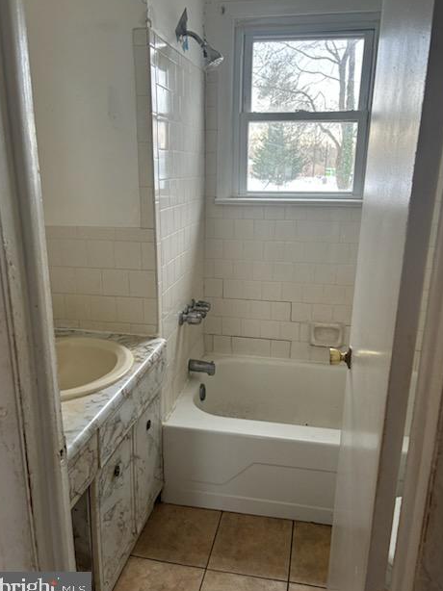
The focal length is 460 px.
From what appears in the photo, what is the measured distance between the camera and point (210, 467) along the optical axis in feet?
6.53

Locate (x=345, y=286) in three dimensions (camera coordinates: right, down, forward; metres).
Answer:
(0.67, -0.05, 2.47)

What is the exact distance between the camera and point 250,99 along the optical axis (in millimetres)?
2424

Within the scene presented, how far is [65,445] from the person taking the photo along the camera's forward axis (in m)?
0.82

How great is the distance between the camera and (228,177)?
2484mm

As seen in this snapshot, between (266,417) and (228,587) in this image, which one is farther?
(266,417)

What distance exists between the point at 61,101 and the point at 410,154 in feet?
4.75

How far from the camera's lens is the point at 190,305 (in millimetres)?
2313

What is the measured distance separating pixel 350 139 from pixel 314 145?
18 cm

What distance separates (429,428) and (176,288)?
1.57m

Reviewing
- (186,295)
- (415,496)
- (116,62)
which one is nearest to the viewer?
(415,496)

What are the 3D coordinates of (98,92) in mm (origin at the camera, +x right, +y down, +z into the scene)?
(-445, -734, 1657)

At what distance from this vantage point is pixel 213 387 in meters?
2.52

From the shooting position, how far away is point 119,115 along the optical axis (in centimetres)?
166

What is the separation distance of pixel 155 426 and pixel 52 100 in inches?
52.6

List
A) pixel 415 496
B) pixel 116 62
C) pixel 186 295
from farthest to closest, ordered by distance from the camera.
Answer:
pixel 186 295, pixel 116 62, pixel 415 496

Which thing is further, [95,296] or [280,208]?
[280,208]

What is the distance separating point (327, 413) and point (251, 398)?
428mm

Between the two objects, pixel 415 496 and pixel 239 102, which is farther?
pixel 239 102

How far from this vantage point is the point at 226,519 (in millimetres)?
1985

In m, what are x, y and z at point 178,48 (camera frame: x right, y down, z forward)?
(-0.18, -1.03, 1.90)

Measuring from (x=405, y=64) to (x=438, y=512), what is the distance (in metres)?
0.67

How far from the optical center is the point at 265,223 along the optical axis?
2.47m
